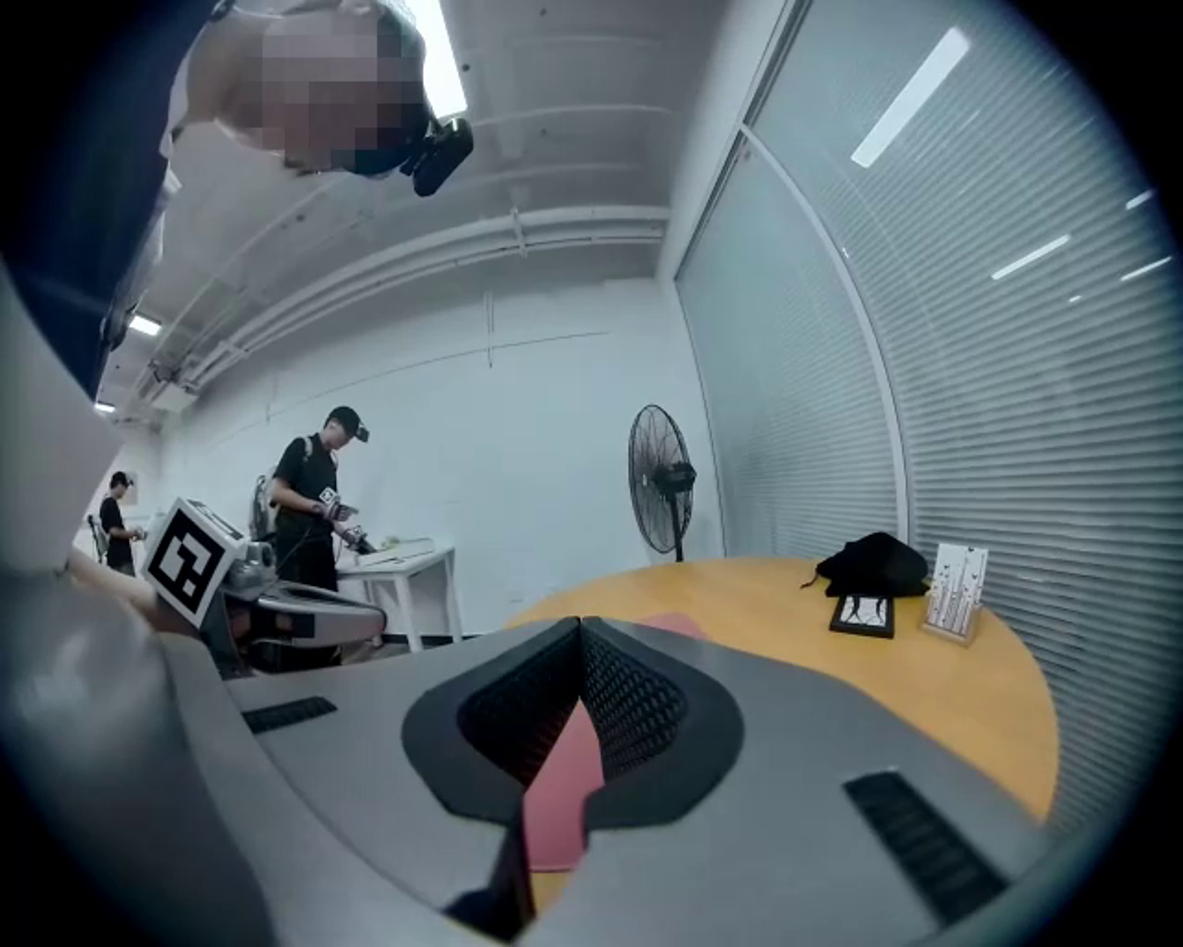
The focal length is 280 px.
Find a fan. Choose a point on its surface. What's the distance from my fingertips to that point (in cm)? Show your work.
Where the fingertips would meet: at (572, 615), depth ≈ 10.7 cm
Fan: at (662, 474), depth ≈ 138.5 cm
Ahead = object depth − fingertip depth = 138.5 − 10.7 = 127.8 cm
Right of the fingertips ≈ 37.7 cm
Down from the fingertips ≈ -10.0 cm
Straight-line distance = √(ahead² + right² + down²) = √(127.8² + 37.7² + (-10.0)²) = 133.6 cm
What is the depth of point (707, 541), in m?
1.605
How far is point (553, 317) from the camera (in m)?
1.829
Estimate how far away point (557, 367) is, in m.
1.809
